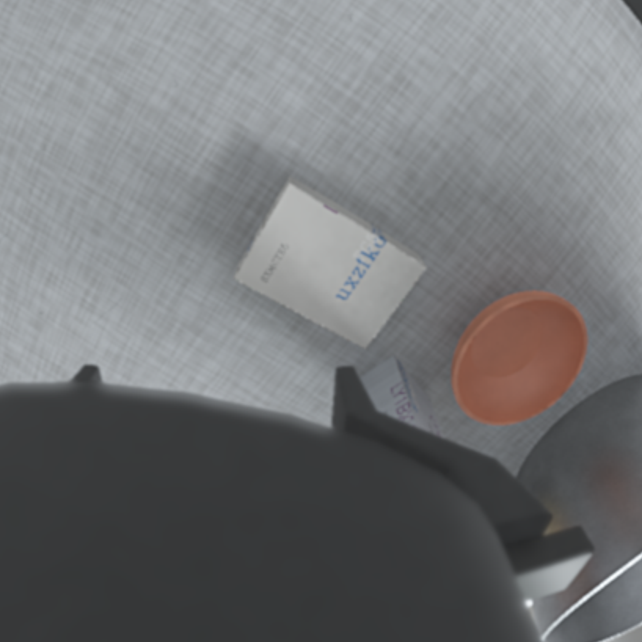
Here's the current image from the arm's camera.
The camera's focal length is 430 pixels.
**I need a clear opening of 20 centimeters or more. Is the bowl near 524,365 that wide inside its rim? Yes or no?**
No.

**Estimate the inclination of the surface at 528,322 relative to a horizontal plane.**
1 deg.

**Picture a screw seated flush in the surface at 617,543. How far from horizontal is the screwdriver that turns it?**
7 deg.

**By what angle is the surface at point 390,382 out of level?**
90 deg.

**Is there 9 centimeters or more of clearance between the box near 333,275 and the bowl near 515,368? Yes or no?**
No.

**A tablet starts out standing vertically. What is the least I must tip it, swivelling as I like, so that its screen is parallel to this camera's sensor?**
62 deg.

